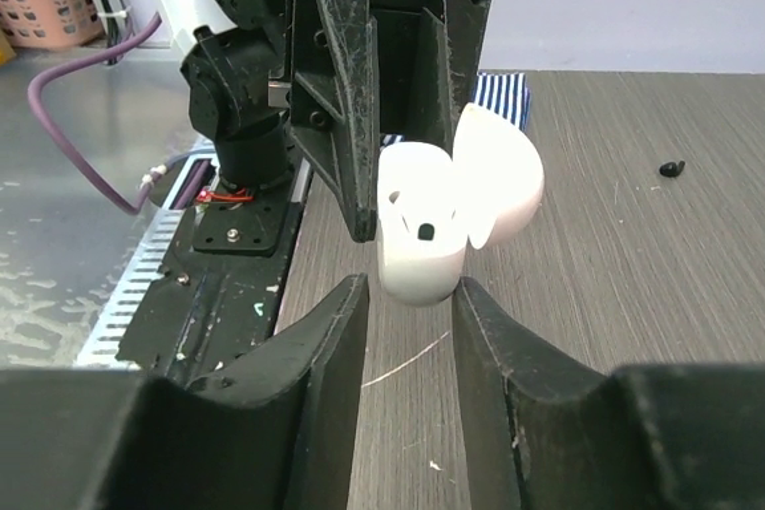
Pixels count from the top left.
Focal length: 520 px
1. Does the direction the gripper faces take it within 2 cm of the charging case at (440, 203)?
No
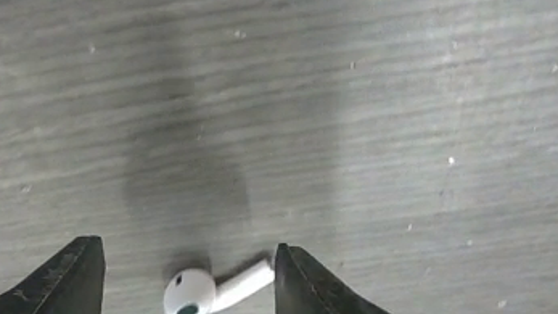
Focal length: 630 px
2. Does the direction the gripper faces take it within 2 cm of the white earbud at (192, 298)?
No
